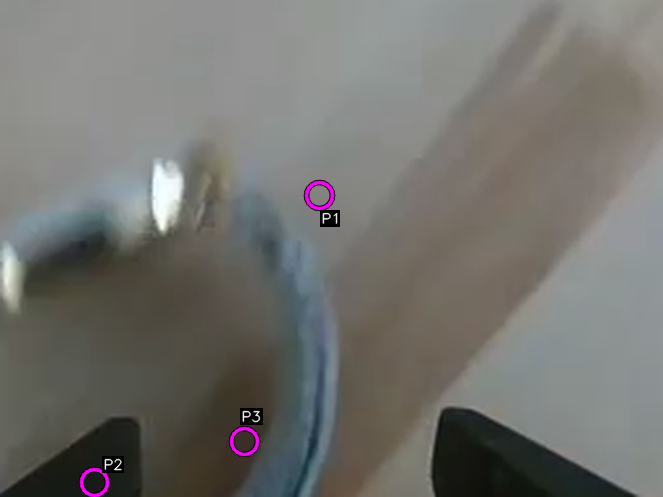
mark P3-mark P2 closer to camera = Mark P2
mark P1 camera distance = 136 mm
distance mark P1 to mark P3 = 41 mm
